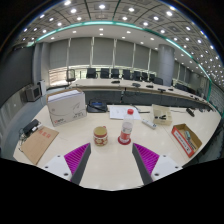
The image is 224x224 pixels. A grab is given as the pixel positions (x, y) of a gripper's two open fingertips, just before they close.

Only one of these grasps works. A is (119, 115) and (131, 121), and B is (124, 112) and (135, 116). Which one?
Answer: B

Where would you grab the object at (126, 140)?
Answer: [[122, 114], [136, 116]]

